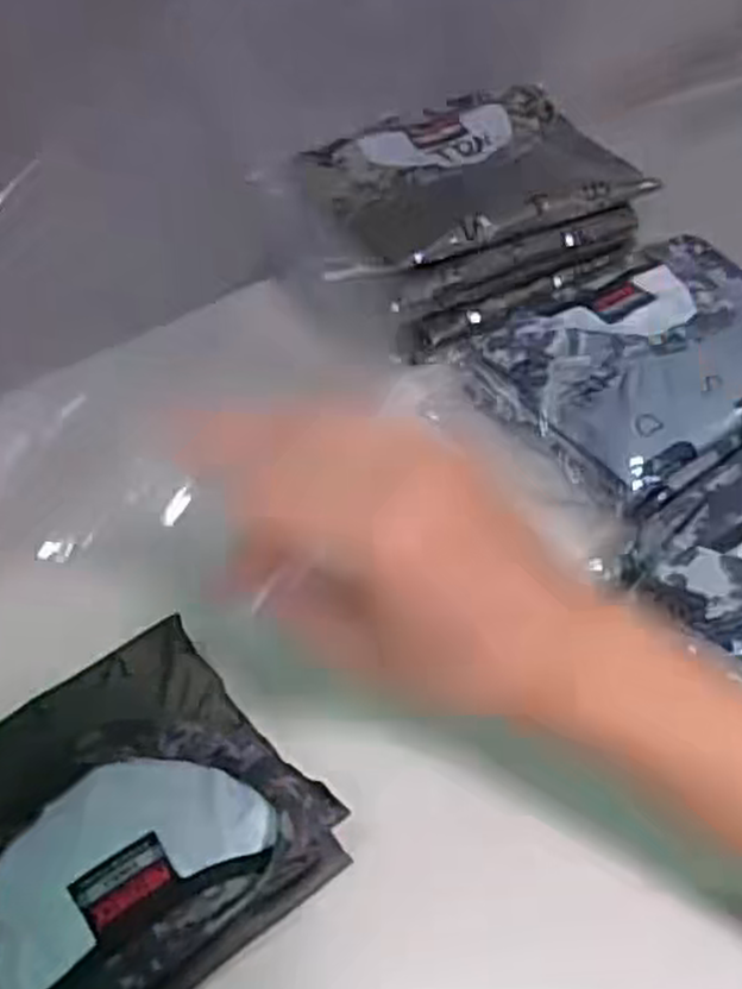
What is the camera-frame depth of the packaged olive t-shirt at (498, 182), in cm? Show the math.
Edge pixels: (322, 276), (643, 173)
Physical size across the view ≈ 23.1 cm
Size in pixels = sqrt((643 - 322)^2 + (276 - 173)^2) = 337 px
Focal length ≈ 940 px
Distance from the camera = focal length * physical size / size in pixels = 940 * 23.1 / 337 = 64.4 cm
